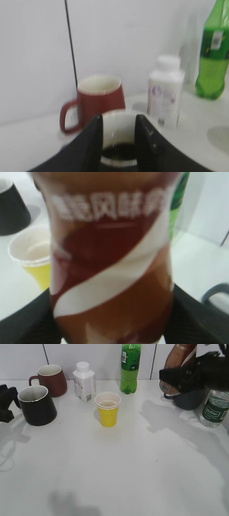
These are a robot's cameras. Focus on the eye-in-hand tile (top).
Question: Work out which of the spot at (x=114, y=165) and the spot at (x=170, y=74) is closer to the camera.
Answer: The spot at (x=114, y=165)

Question: What's the depth to the spot at (x=100, y=100)?
Answer: Roughly 0.283 metres

Question: Work out how far the black cup at (x=118, y=143) is from the camera's viewpoint.
Answer: Roughly 0.232 metres

Question: Find the depth of the spot at (x=137, y=22).
Answer: Roughly 0.390 metres

Question: What's the z-distance of the spot at (x=131, y=52) from the camera?
Answer: Roughly 0.413 metres

Question: In this picture, how far from the camera is the spot at (x=5, y=5)?
Answer: Roughly 0.297 metres

Question: Report the point-to-point distance between the spot at (x=190, y=22) and the black cup at (x=118, y=143).
Answer: Roughly 0.358 metres

